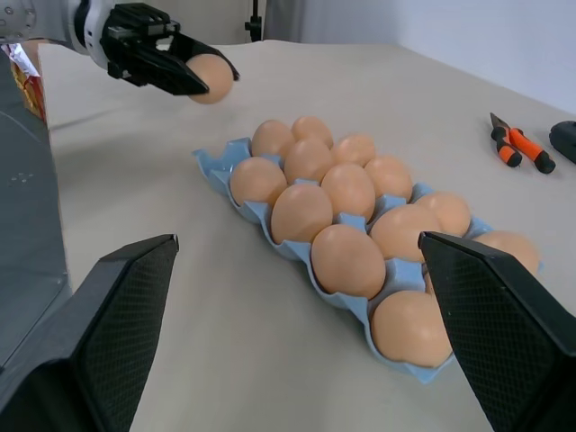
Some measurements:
point (418,217) depth (from camera): 24.4 cm
range to the held egg at (211,76): 30.8 cm
range to point (427,319): 18.8 cm
range to point (102,39): 30.1 cm
